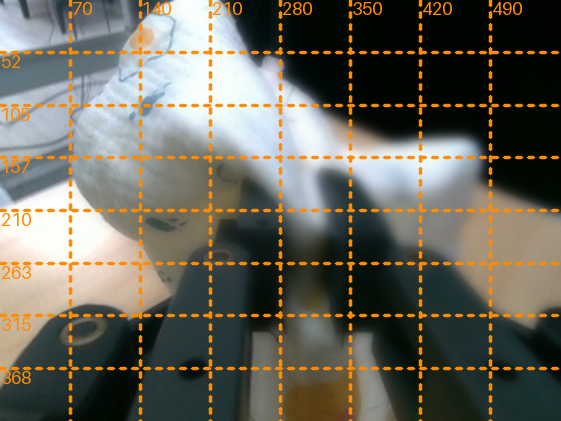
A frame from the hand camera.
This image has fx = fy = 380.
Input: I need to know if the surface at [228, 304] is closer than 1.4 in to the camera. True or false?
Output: False.
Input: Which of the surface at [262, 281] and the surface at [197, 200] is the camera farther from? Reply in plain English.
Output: Comparing how far the surface at [262, 281] and the surface at [197, 200] are from the camera, the farther is the surface at [197, 200].
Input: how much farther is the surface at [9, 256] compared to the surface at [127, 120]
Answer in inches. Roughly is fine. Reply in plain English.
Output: The depth gap between the surface at [127, 120] and the farther surface at [9, 256] is 8 in.
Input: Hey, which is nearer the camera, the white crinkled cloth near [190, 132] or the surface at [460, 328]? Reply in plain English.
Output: From the camera's viewpoint, the closer of the white crinkled cloth near [190, 132] and the surface at [460, 328] is the surface at [460, 328].
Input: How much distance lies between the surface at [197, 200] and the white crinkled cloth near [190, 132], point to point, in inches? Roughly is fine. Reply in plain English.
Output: Going straight from the surface at [197, 200] to the white crinkled cloth near [190, 132] covers 1 in.
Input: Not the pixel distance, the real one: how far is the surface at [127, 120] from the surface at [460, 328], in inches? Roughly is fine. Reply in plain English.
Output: The actual distance between the surface at [127, 120] and the surface at [460, 328] is close to 4 in.
